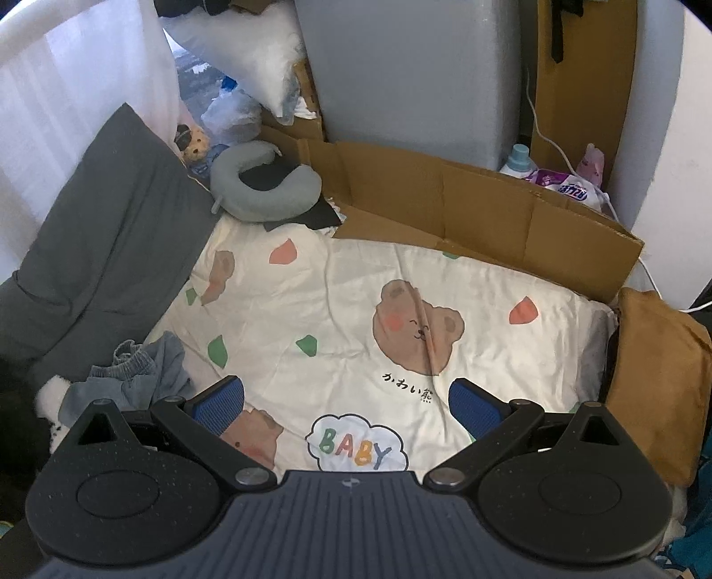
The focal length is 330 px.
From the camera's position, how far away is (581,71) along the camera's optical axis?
0.50 meters

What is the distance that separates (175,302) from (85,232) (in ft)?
1.06

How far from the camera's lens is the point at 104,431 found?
0.227 feet

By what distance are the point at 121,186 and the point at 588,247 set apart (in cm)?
103.8

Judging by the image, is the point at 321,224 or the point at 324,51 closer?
the point at 324,51

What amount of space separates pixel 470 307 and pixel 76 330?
3.050 ft

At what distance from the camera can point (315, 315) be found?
0.72 meters

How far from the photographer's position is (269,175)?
2.757ft

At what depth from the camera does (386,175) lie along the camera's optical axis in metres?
0.78

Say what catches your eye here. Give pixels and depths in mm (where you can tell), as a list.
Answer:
- shorts (134,374): 609 mm
- brown cushion (654,379)
- cardboard sheet (481,214): 679 mm
- grey neck pillow (263,187): 816 mm
- bedsheet (356,312): 709 mm

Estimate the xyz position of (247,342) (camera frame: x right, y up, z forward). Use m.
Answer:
(-0.240, -0.083, 0.709)

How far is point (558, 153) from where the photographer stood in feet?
2.26

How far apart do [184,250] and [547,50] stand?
105.2 centimetres

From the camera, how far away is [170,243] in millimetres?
753

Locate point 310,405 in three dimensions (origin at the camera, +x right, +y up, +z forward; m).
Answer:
(-0.084, -0.191, 0.605)

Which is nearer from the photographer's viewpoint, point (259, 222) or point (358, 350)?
point (358, 350)

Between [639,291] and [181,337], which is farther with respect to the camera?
[181,337]

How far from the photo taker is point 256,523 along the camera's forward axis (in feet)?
0.14
